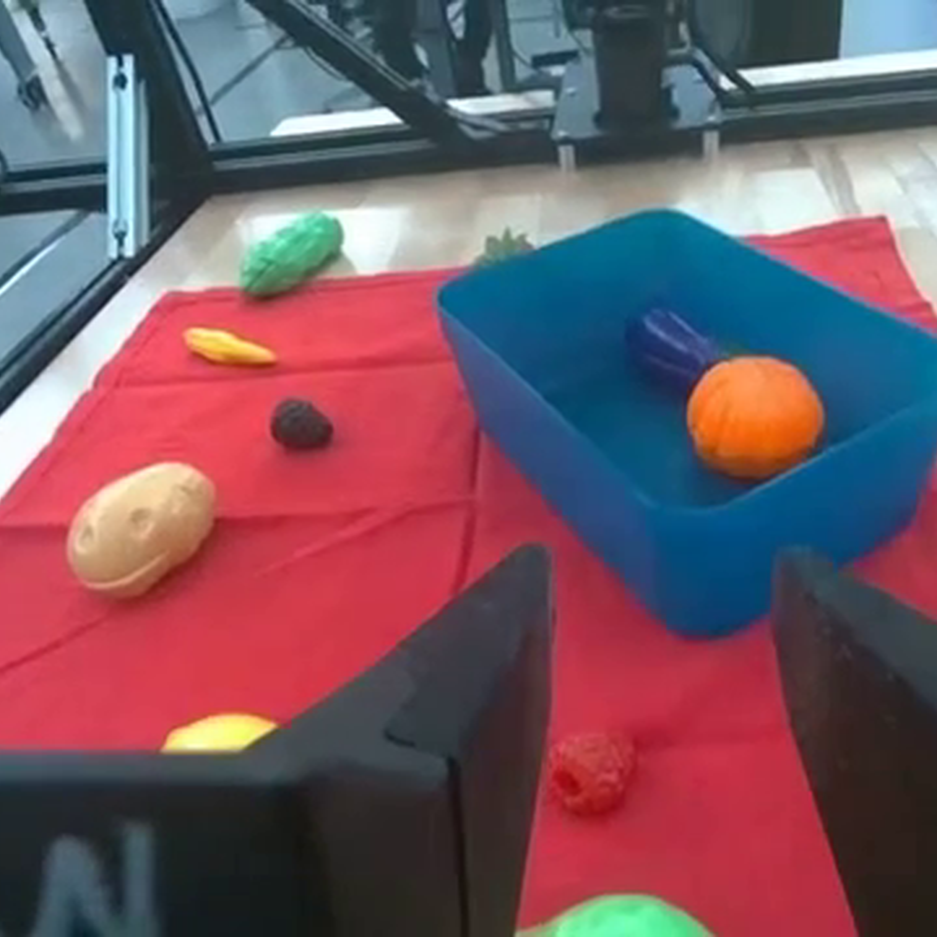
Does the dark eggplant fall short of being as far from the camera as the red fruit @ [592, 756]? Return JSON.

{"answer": "no"}

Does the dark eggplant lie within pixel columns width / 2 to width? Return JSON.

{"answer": "yes"}

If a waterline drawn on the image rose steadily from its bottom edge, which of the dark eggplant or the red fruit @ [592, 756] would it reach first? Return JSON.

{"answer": "the red fruit"}

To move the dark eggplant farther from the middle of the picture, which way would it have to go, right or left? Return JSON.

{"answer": "right"}

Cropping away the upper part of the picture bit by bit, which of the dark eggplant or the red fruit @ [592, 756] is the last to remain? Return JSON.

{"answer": "the red fruit"}

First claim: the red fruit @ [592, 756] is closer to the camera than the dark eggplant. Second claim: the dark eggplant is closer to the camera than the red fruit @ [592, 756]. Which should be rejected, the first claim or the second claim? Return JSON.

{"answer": "the second claim"}

